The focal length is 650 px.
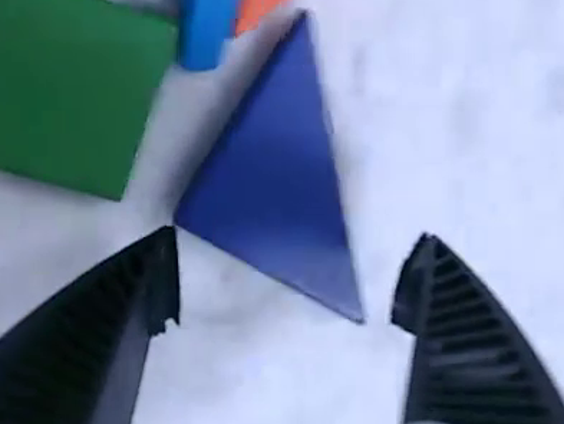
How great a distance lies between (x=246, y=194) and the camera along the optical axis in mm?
133

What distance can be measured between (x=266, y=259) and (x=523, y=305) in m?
0.061

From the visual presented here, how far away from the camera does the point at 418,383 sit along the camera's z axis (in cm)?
9.5

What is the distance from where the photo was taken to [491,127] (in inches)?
5.73

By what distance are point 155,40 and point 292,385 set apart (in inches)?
3.15

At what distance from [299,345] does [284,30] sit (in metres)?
0.068

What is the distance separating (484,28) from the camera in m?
0.141

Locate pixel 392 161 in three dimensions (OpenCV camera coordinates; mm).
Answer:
(23, -11, 142)

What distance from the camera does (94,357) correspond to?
0.098 metres

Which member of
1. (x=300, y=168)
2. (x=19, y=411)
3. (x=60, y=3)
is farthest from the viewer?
(x=300, y=168)

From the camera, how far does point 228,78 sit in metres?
0.131

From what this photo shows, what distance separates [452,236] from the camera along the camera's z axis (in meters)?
0.149

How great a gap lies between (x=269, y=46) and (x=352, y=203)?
0.038 metres

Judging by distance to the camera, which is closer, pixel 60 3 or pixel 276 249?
pixel 60 3

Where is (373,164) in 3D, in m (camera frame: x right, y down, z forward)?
(0.019, -0.010, 0.141)

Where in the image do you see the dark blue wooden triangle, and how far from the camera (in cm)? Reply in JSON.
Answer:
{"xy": [273, 181], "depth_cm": 13.3}

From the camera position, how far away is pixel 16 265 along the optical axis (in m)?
0.129

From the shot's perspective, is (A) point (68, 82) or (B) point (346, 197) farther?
(B) point (346, 197)
